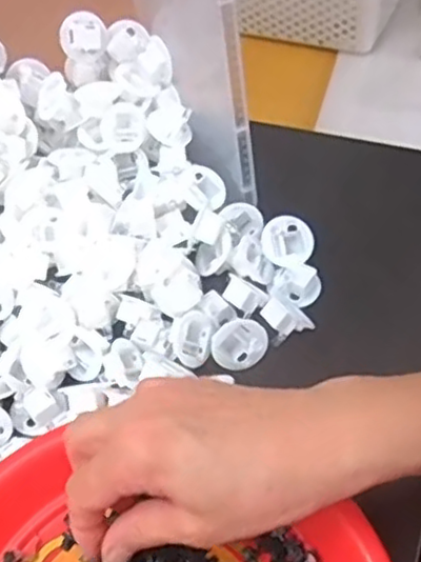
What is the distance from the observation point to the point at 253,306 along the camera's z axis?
42.8 cm

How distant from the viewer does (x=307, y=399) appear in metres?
0.294

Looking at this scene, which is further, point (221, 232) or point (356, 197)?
point (356, 197)

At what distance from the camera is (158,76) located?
500mm

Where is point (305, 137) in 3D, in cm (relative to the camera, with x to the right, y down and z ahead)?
(7.0, -10.5, 52.5)

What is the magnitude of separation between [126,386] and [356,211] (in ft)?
0.659

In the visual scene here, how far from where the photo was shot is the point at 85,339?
1.336 feet

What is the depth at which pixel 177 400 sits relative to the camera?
0.294m

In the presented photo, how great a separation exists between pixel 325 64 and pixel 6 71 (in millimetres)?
602

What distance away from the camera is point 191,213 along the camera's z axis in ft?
1.508

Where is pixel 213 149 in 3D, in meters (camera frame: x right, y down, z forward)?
(0.001, -0.093, 0.506)

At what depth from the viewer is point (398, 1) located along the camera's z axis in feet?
3.336

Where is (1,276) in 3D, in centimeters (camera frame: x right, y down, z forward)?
(-12.8, -0.2, 42.3)

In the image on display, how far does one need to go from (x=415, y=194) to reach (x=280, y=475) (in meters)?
0.278

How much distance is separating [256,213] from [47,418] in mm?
186

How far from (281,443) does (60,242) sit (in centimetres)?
21.6

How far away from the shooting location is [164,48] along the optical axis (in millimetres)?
490

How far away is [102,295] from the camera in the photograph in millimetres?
415

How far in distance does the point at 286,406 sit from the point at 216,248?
0.170 m
